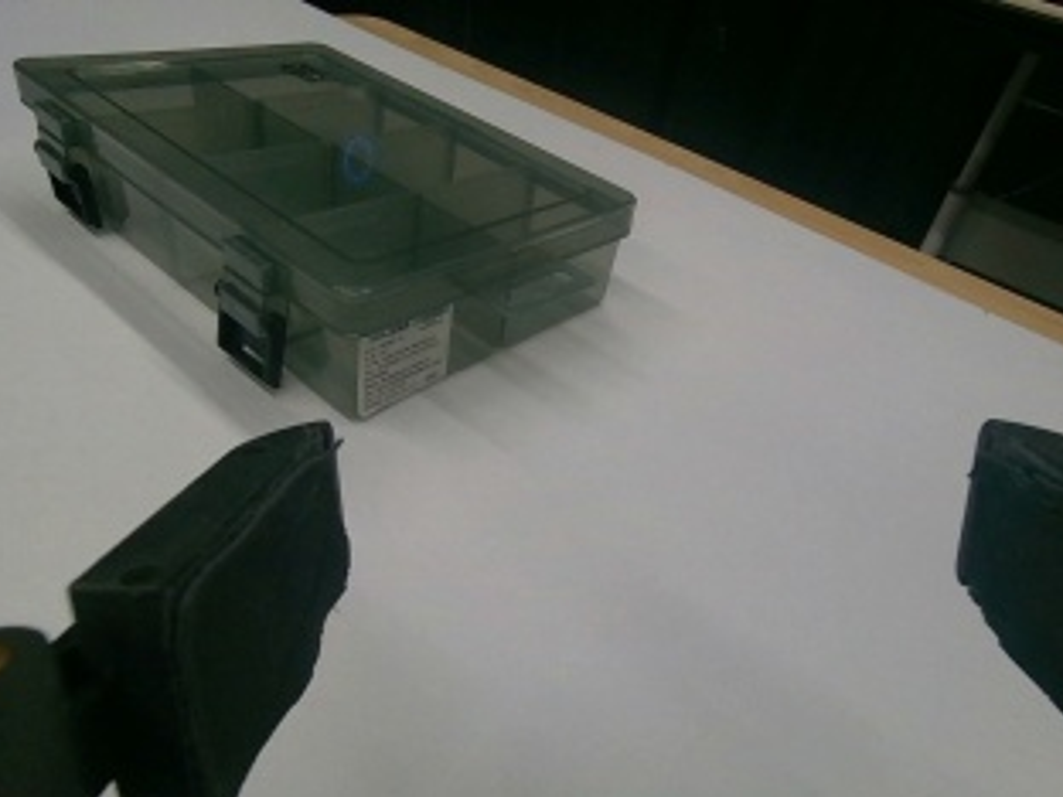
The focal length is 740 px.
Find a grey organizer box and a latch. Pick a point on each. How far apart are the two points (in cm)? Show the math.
Grey organizer box: pixel (444, 246), depth ~ 22.3 cm
Latch: pixel (247, 291), depth ~ 21.5 cm
Offset in the image plane ~ 5.8 cm
Depth offset = 22.3 - 21.5 = 0.8 cm
Total distance = sqrt(offset in the image plane**2 + depth offset**2) = sqrt(5.8**2 + 0.8**2) = 5.9 cm
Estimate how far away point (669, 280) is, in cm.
34.1
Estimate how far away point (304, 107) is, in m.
0.317
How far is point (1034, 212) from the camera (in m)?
1.567
